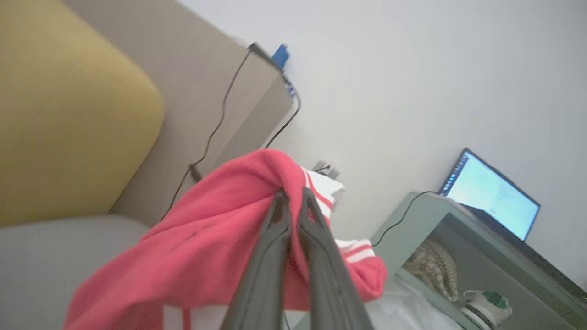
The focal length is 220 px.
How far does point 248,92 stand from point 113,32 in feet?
1.584

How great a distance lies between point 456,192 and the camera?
79.3 cm

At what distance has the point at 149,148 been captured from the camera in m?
0.626

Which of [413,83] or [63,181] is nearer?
[63,181]

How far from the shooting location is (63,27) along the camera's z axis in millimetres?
383

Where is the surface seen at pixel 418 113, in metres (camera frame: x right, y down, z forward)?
(0.474, -0.232, 0.842)

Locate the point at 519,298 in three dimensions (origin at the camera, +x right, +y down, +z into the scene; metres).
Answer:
(0.844, 0.460, 0.784)

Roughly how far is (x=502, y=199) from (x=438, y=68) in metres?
0.541

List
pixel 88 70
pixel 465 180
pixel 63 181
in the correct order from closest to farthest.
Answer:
pixel 88 70 → pixel 63 181 → pixel 465 180

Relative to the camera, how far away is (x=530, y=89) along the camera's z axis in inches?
32.08

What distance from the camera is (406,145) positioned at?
0.850 metres

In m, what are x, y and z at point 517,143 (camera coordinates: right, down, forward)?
(0.861, -0.123, 0.827)

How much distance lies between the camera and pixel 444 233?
808 millimetres

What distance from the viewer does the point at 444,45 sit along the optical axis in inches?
32.66

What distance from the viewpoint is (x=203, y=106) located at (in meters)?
0.613

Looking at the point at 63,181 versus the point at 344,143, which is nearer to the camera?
the point at 63,181

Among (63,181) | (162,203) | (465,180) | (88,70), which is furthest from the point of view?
(465,180)

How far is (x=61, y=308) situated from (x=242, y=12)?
3.447 ft

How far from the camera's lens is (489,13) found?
0.818m

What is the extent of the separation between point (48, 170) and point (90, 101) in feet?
0.545

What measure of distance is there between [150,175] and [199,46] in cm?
38.9

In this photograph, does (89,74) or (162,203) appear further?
(162,203)

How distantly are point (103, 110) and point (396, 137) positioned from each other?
0.880 metres
